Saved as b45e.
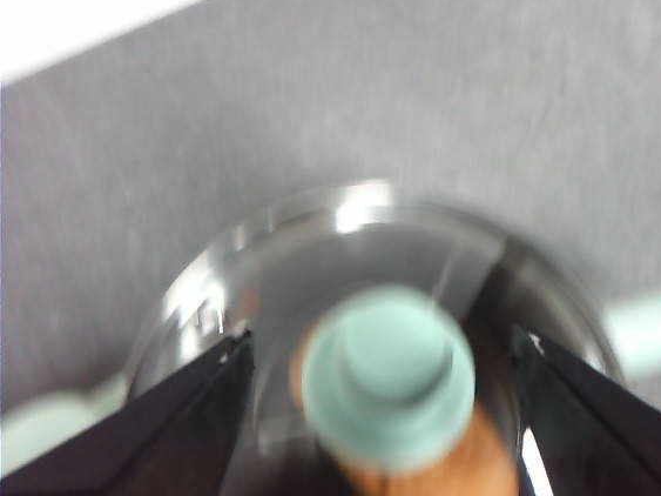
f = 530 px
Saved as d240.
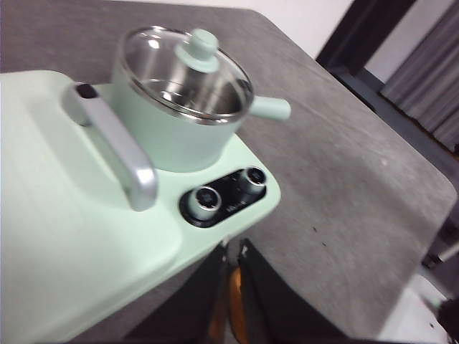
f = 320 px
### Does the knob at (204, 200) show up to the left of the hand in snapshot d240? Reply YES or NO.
YES.

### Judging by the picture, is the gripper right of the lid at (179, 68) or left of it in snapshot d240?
Right.

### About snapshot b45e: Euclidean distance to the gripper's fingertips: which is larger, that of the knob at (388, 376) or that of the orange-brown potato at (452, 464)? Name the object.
The orange-brown potato.

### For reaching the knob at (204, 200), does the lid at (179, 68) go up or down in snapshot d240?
Down.

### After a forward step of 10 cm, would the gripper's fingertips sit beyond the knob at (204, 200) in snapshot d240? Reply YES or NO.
NO.

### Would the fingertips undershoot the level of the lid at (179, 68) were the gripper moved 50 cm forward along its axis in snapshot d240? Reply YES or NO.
NO.

